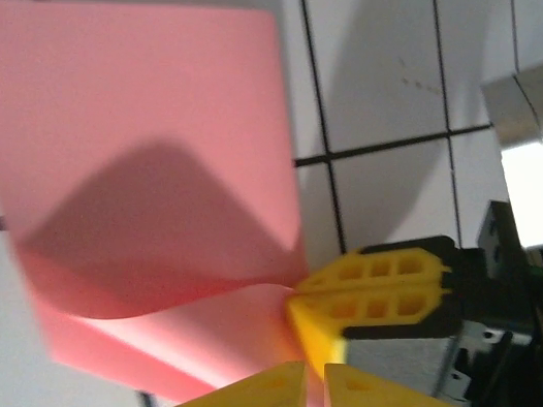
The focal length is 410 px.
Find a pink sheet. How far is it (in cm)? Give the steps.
Position in the image: (136, 143)
Endpoints: (120, 4), (165, 396)
Apparent size = √((165 - 120)² + (396 - 4)²) = 395 px
True size ≈ 13.0 cm
Distance from the camera = focal length × true size / apparent size = 410 × 13.0 / 395 = 13.5 cm
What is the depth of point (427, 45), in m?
0.228
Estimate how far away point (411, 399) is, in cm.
7.3
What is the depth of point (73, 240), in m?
0.122
